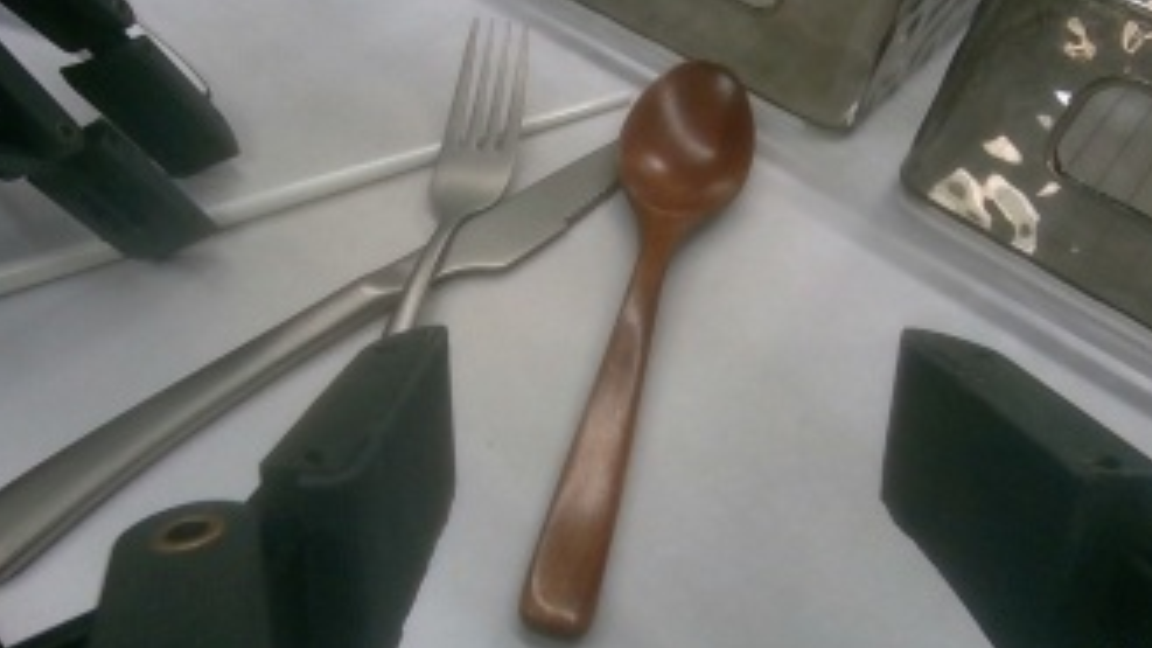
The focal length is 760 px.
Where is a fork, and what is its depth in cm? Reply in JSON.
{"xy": [481, 138], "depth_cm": 24.3}
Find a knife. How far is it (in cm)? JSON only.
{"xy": [47, 499], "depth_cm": 16.6}
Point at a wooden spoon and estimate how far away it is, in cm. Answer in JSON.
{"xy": [688, 141], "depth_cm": 22.5}
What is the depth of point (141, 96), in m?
0.212
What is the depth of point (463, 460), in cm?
18.1
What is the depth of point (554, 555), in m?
0.162
